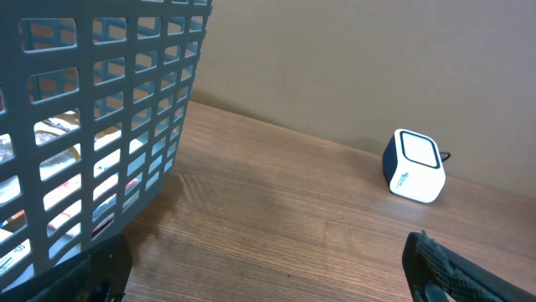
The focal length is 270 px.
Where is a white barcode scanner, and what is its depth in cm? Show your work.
Position in the image: (414, 172)
Edge pixels: (382, 155), (444, 176)
Apparent size = √((444 − 382)² + (176 − 155)²) = 65 px
Actual size ≈ 11.8 cm
Distance = focal length × actual size ÷ apparent size = 270 × 11.8 ÷ 65 = 49.0 cm
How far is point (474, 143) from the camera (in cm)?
60.2
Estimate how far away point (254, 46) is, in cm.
57.1
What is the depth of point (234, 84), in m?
0.617
